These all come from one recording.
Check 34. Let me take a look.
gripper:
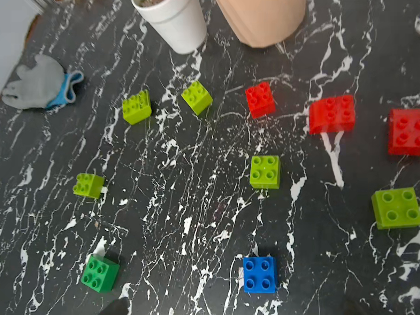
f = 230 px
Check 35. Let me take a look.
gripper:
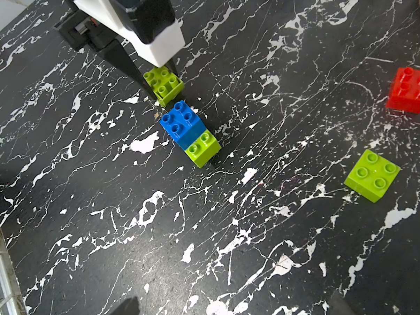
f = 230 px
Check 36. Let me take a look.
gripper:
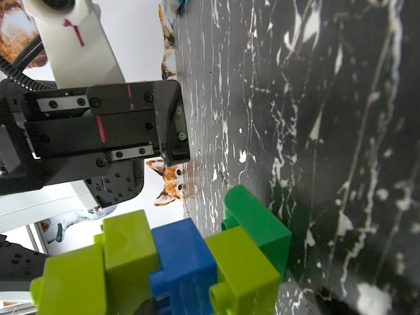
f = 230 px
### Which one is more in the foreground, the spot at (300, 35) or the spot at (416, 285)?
spot at (416, 285)

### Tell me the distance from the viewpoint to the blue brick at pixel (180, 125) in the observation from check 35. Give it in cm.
22.9

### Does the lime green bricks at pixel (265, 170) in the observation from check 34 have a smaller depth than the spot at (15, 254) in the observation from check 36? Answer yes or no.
yes

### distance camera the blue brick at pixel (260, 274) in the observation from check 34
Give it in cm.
22.3

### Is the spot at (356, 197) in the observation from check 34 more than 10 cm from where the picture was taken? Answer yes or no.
yes

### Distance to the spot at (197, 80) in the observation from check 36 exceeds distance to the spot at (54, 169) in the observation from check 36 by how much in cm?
7.5

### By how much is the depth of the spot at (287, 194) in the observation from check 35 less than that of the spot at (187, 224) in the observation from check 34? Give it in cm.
7.0

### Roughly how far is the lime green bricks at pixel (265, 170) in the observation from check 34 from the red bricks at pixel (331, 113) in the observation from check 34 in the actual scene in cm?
9.4

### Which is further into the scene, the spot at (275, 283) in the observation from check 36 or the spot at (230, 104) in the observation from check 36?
spot at (230, 104) in the observation from check 36

